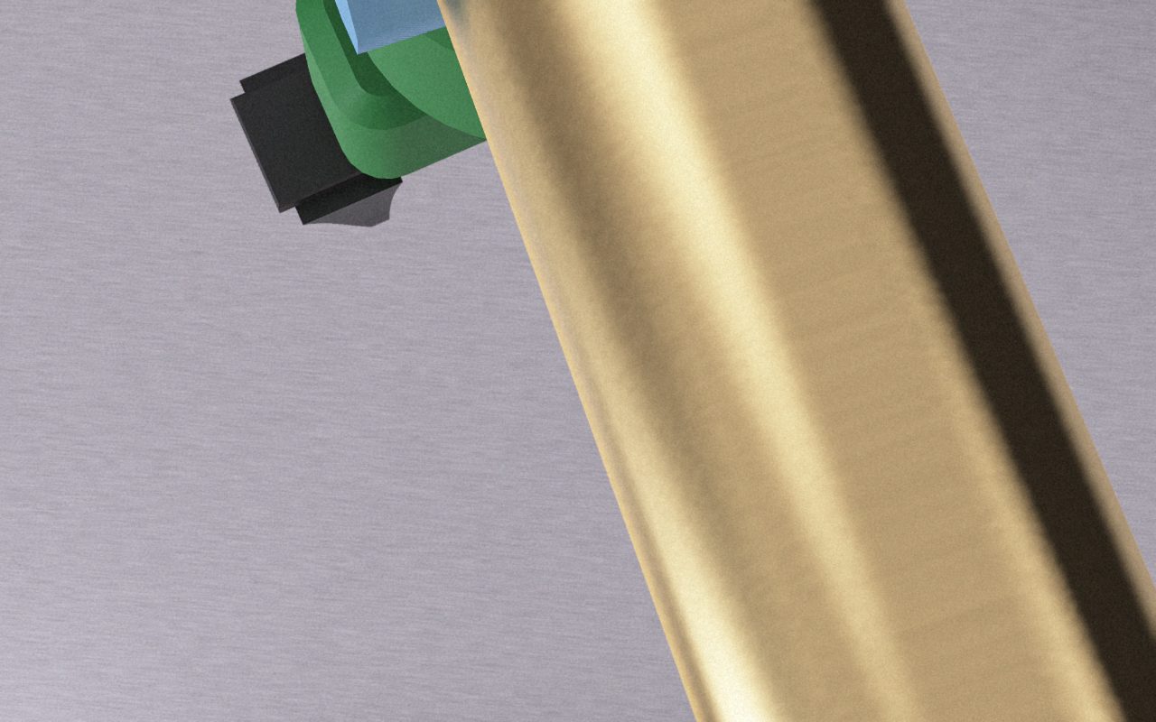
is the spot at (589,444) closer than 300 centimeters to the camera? yes
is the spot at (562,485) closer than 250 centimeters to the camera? yes
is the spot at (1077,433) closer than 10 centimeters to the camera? no
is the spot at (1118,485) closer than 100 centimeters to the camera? no
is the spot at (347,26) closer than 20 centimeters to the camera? no
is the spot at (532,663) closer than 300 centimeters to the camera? yes
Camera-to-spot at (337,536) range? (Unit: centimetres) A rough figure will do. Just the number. 190
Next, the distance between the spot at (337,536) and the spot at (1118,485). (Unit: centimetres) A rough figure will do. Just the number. 50
